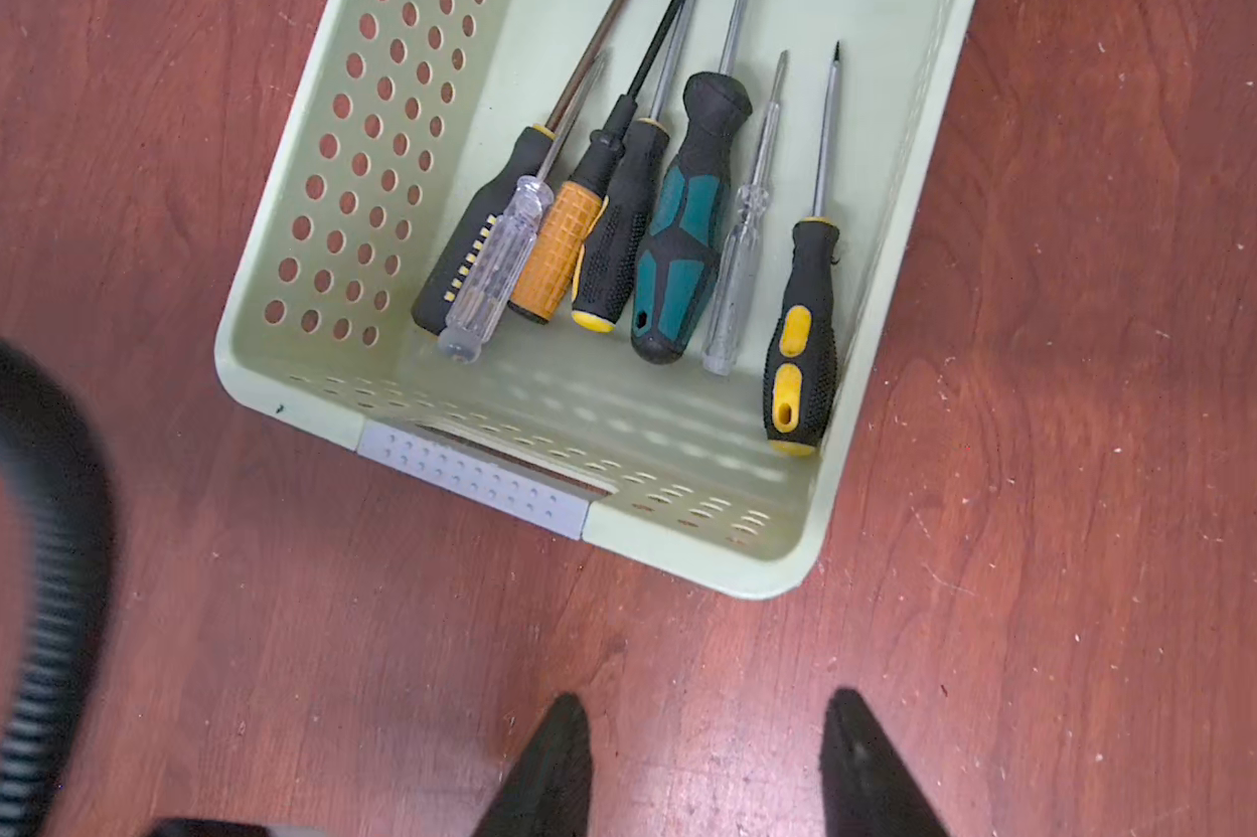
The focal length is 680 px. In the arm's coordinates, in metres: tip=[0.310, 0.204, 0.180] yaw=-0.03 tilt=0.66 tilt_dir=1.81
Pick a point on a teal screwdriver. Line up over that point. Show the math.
Teal screwdriver: at (680, 243)
Spot straight below the gripper: (775, 606)
Gap right in the picture ≈ -0.038 m
Gap up in the picture ≈ 0.112 m
Picture right, in the arm's axes = (cos(yaw), sin(yaw)) = (cos(-0.03), sin(-0.03)) = (1.000, -0.030)
Picture up, in the arm's axes = (-sin(yaw), cos(yaw)) = (0.030, 1.000)
Move = gap right × picture right + gap up × picture up = -0.038 × (1.000, -0.030) + 0.112 × (0.030, 1.000) = (-0.035, 0.113) m
Goal = tip + move = (0.310, 0.204) + (-0.035, 0.113) = (0.275, 0.317) m
Length of the move = √((-0.035)² + 0.113²) = 0.118 m
Lined up already (within 0.02 m)? 0.118 ≥ 0.02, so no
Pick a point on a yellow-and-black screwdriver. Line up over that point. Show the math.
Yellow-and-black screwdriver: at (801, 356)
Spot straight below the gripper: (775, 606)
Gap right in the picture ≈ 0.005 m
Gap up in the picture ≈ 0.070 m
Picture right, in the arm's axes = (cos(yaw), sin(yaw)) = (cos(-0.03), sin(-0.03)) = (1.000, -0.030)
Picture up, in the arm's axes = (-sin(yaw), cos(yaw)) = (0.030, 1.000)
Move = gap right × picture right + gap up × picture up = 0.005 × (1.000, -0.030) + 0.070 × (0.030, 1.000) = (0.007, 0.070) m
Goal = tip + move = (0.310, 0.204) + (0.007, 0.070) = (0.317, 0.274) m
Length of the move = √(0.007² + 0.070²) = 0.070 m
Lined up already (within 0.02 m)? 0.070 ≥ 0.02, so no
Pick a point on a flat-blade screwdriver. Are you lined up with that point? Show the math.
Flat-blade screwdriver: at (533, 143)
Spot straight below the gripper: (775, 606)
Gap right in the picture ≈ -0.106 m
Gap up in the picture ≈ 0.162 m
Picture right, in the arm's axes = (cos(yaw), sin(yaw)) = (cos(-0.03), sin(-0.03)) = (1.000, -0.030)
Picture up, in the arm's axes = (-sin(yaw), cos(yaw)) = (0.030, 1.000)
Move = gap right × picture right + gap up × picture up = -0.106 × (1.000, -0.030) + 0.162 × (0.030, 1.000) = (-0.101, 0.165) m
Goal = tip + move = (0.310, 0.204) + (-0.101, 0.165) = (0.209, 0.369) m
Length of the move = √((-0.101)² + 0.165²) = 0.193 m
Lined up (within 0.02 m)? 0.193 ≥ 0.02, so no
